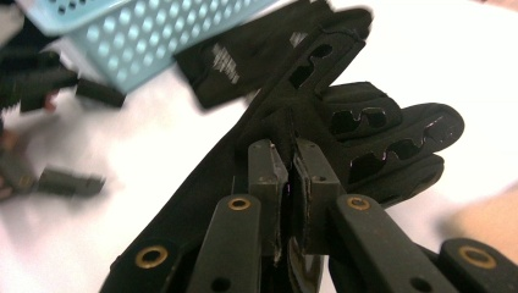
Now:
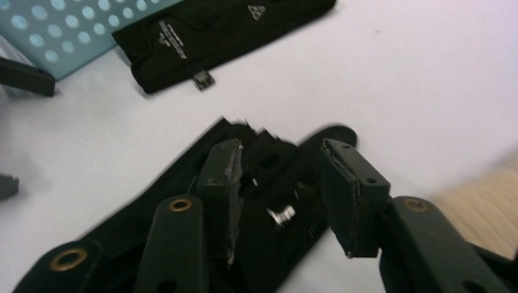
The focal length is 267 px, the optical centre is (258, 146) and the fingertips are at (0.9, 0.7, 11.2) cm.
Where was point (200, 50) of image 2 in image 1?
[252, 72]
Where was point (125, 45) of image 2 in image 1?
[185, 67]
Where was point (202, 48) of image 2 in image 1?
[253, 69]
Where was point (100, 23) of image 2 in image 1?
[161, 48]
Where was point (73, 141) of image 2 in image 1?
[142, 148]
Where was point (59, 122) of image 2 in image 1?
[127, 131]
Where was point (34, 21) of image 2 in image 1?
[114, 45]
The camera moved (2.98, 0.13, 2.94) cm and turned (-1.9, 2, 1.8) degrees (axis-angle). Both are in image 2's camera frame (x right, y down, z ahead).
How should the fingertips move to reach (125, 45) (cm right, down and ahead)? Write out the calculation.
Match in image 1: (185, 67)
Lens distortion: small
With the camera's turn undone = (185, 67) rotated by (1.9, -2, -1.8) degrees = (171, 59)
Parallax in x = 171 - 125 = 46 px
Pixels from centre = 171 - 258 = -87 px
Depth = (focal length * move right - pixels from centre * move ahead) / parallax = (267 * 2.98 - (-87) * 2.94) / 46 = (795.66 - (-255.78)) / 46 = 1051.44 / 46 = 22.9 cm
Right of the camera ≈ -11.6 cm
Down from the camera ≈ -8.7 cm
Offset = (right, down, depth) - fingertips = (-11.6, -8.7, 22.9) - (0.9, 0.7, 11.2) = (-12.5, -9.4, 11.7) cm
Between the fingers? no
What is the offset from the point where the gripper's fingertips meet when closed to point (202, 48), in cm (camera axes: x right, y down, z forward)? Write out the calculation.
Match in image 1: (253, 69)
Lens distortion: small
With the camera's turn undone = (253, 69) rotated by (1.9, -2, -1.8) degrees = (241, 60)
Parallax in x = 241 - 202 = 39 px
Pixels from centre = 241 - 258 = -17 px
Depth = (focal length * move right - pixels from centre * move ahead) / parallax = (267 * 2.98 - (-17) * 2.94) / 39 = (795.66 - (-49.98)) / 39 = 845.64 / 39 = 21.7 cm
Right of the camera = (x - centre x) * depth / focal length = (202 - 258) * 21.7 / 267 = -4.6 cm
Down from the camera = (y - centre y) * depth / focal length = (48 - 146) * 21.7 / 267 = -8.0 cm
Offset = (right, down, depth) - fingertips = (-4.6, -8.0, 21.7) - (0.9, 0.7, 11.2) = (-5.5, -8.7, 10.5) cm
Between the fingers? no
